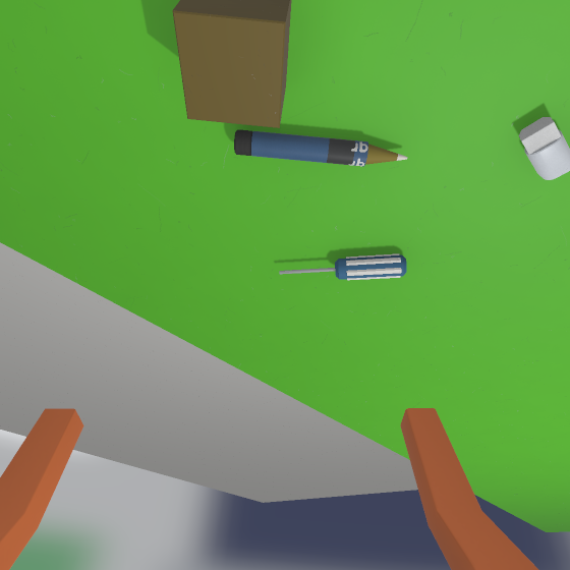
The distance between the lens and the plug at (546, 149) is 23.8 cm.
In this image, the depth of the block at (233, 59) is roughly 17.8 cm.
Measured from the camera, the screwdriver at (363, 267) is 33.2 cm away.
The marker at (310, 149) lies at roughly 24.9 cm from the camera.
The depth of the point at (209, 394) is 265.8 cm.
Measured in 3D, the distance from the marker at (310, 149) to the plug at (546, 149) is 14.4 cm.
The distance from the camera to the point at (40, 277) comes out to 174.1 cm.
The camera depth at the point at (455, 232) is 31.5 cm.
